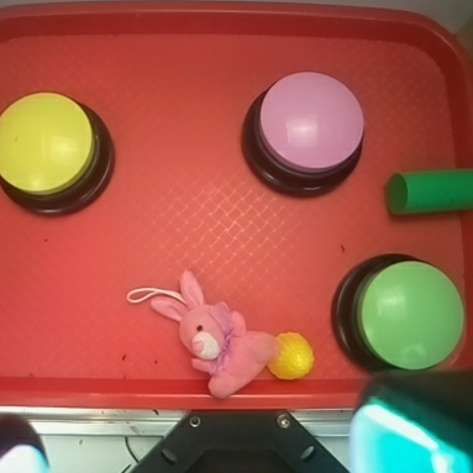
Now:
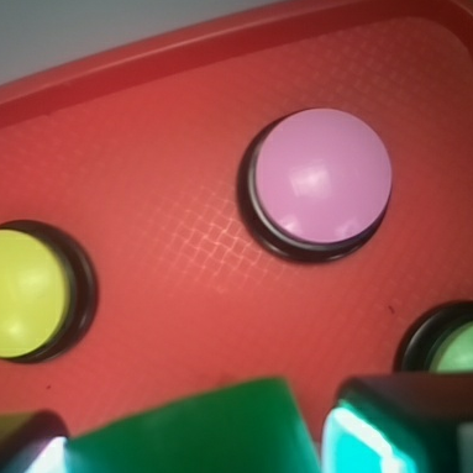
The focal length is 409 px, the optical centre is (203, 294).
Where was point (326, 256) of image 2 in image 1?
[301, 185]
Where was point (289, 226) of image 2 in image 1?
[278, 150]
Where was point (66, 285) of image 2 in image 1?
[92, 148]
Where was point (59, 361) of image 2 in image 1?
[62, 220]
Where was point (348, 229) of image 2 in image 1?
[323, 162]
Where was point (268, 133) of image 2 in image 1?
[277, 82]
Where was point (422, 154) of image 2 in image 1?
[393, 140]
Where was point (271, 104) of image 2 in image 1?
[286, 73]
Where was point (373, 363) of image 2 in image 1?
[319, 289]
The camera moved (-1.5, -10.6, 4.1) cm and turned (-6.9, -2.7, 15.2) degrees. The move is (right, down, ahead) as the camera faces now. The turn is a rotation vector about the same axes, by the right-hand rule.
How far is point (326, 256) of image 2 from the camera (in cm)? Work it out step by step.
Same point in image 1: (301, 185)
Lens distortion: small
Without the rotation = (301, 185) rotated by (6.9, 2.7, -15.2) degrees = (286, 103)
Parallax in y = 103 − 256 = -153 px
Pixels from centre = 103 − 294 = -191 px
Depth = (focal length × move down − pixels from centre × move ahead) / parallax = (409 × (-10.6) − (-191) × 4.1) / (-153) = (-4335.4 − (-783.1)) / (-153) = -3552.3 / (-153) = 23.2 cm
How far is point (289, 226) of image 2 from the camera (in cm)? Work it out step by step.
Same point in image 1: (278, 150)
Lens distortion: small
Without the rotation = (278, 150) rotated by (6.9, 2.7, -15.2) degrees = (253, 72)
Parallax in y = 72 − 226 = -154 px
Pixels from centre = 72 − 294 = -222 px
Depth = (focal length × move down − pixels from centre × move ahead) / parallax = (409 × (-10.6) − (-222) × 4.1) / (-154) = (-4335.4 − (-910.2)) / (-154) = -3425.2 / (-154) = 22.2 cm
